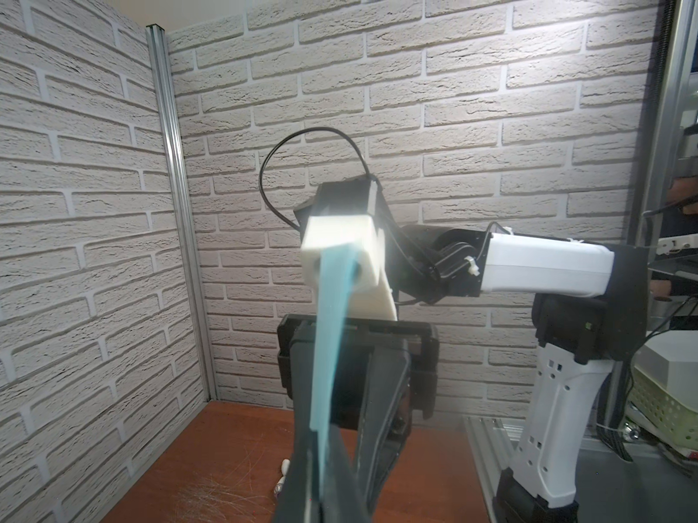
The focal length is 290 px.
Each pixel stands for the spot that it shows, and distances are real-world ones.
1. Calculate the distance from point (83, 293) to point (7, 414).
Estimated: 20.2 centimeters.
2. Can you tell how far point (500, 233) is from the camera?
30.8 centimeters or so.
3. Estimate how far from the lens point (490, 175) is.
Somewhere near 64.1 centimeters.
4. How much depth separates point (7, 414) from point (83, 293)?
Depth difference is 11.8 centimeters.
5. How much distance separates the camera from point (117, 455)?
Close to 57.2 centimeters.
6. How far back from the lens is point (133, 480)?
Somewhere near 59.0 centimeters.
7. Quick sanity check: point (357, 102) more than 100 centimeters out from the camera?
no
